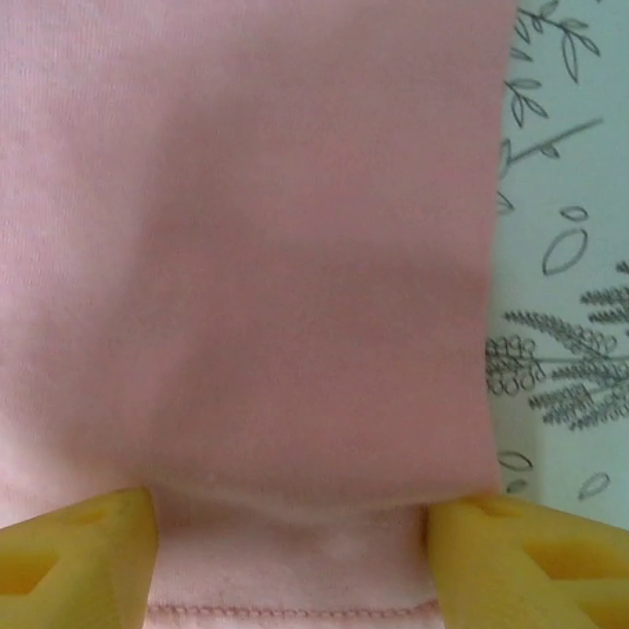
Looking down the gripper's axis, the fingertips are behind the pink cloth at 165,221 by 2.0 centimetres.
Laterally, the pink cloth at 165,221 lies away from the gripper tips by 2.1 centimetres left.
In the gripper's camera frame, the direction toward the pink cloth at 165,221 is up.
